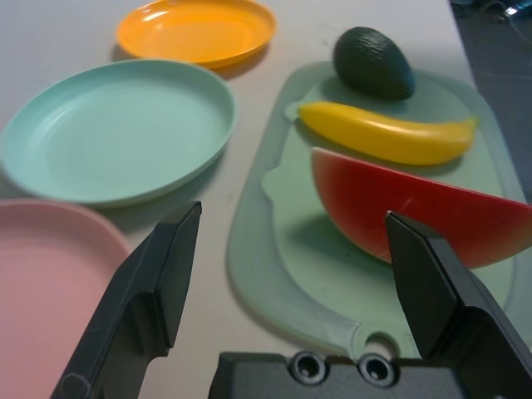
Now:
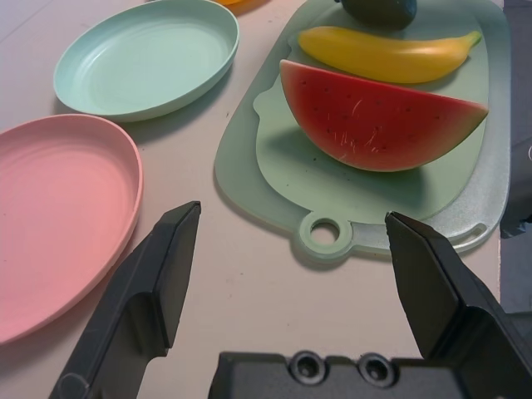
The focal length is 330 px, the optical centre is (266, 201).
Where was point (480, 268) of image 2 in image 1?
out of view
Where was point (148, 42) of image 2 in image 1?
[120, 106]
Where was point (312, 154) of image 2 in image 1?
[343, 248]
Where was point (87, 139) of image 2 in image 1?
[51, 230]
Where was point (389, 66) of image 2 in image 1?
[402, 148]
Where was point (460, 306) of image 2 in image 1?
on the gripper
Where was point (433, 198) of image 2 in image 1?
hidden
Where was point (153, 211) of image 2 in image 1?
hidden
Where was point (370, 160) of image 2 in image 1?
hidden
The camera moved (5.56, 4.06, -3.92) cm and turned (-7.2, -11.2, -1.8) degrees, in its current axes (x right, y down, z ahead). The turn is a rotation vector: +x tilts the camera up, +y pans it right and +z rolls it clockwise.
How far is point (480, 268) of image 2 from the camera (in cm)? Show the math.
In image 1: out of view, so can't triangulate
Depth by eye ~ 18.9 cm
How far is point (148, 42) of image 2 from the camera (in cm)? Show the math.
In image 1: (120, 106)
Lens distortion: small
Without the rotation = (120, 106) rotated by (7.2, 11.2, 1.8) degrees = (191, 63)
Disparity in x = 191 - 148 = 43 px
Pixels from centre = 191 - 266 = -75 px
Depth = (focal length * move right - pixels from centre * move ahead) / disparity = (330 * 5.56 - (-75) * (-3.92)) / 43 = (1834.8 - 294) / 43 = 1540.8 / 43 = 35.8 cm
